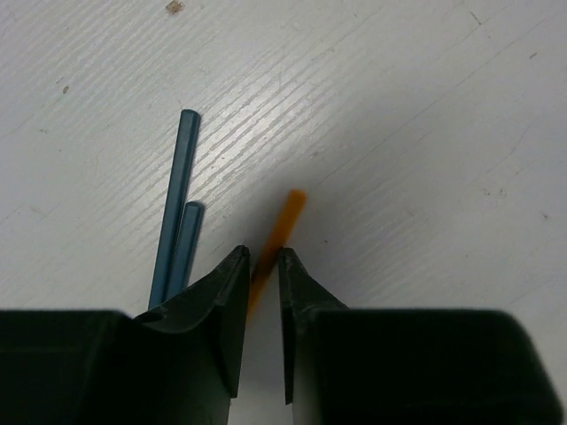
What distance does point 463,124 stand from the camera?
144mm

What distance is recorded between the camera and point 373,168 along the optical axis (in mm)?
146

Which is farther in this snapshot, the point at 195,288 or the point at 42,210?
the point at 42,210

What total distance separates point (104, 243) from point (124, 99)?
6.1 cm

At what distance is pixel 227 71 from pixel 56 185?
86mm

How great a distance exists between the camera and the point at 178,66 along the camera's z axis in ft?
0.457

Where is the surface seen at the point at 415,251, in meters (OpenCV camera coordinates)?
(0.060, 0.016, 0.152)

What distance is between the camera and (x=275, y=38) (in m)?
0.139

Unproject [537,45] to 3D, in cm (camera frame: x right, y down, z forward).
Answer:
(10.6, -6.9, 14.0)

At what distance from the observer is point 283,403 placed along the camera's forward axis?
16.1 centimetres

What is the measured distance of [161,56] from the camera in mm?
139

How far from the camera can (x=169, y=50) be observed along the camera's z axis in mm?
139

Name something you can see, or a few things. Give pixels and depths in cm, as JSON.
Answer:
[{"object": "orange stick", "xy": [282, 221], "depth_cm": 14.9}, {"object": "table", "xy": [399, 106], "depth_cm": 14.3}]

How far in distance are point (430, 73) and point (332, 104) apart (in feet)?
0.137

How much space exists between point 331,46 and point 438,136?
5.8 centimetres

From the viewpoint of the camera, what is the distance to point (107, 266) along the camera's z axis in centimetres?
15.0

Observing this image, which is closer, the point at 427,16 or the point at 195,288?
the point at 195,288

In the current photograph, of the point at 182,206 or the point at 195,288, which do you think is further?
the point at 182,206
